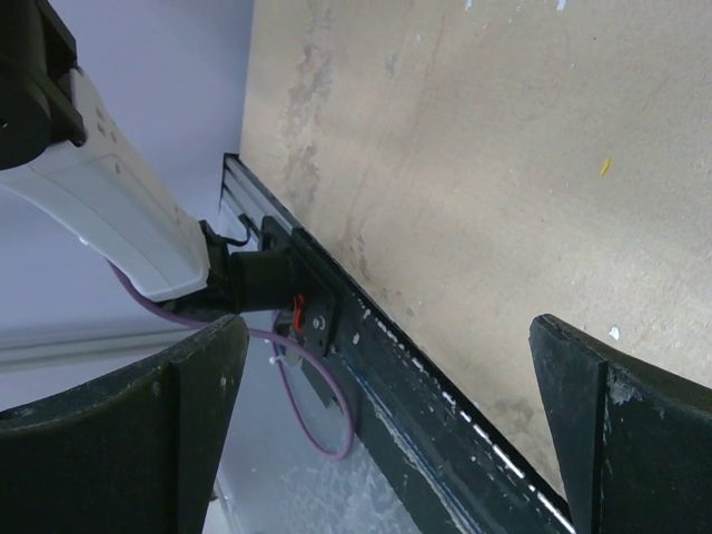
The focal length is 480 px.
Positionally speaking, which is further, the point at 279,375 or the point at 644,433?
the point at 279,375

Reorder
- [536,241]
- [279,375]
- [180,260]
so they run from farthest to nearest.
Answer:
[279,375] → [180,260] → [536,241]

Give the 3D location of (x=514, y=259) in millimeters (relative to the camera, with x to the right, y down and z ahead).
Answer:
(90, -4, 268)

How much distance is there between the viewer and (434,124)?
321 millimetres

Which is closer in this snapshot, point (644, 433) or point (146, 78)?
point (644, 433)

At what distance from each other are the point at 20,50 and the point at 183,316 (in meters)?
0.273

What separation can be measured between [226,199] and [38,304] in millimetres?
301

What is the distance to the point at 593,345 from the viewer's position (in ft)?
0.359

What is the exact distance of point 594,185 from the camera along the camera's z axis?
8.73 inches

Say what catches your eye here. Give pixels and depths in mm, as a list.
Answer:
- black rail [414, 367]: 351 mm

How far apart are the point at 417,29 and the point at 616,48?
159 mm

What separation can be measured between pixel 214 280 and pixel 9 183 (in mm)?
198

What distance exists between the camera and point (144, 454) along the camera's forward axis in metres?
0.092

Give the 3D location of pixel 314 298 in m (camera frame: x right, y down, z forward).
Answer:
(-0.039, 0.031, 0.470)

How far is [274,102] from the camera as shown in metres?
0.570

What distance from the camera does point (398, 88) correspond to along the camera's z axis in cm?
35.5

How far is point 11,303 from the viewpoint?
2.286 feet

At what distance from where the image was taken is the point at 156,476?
3.78 inches
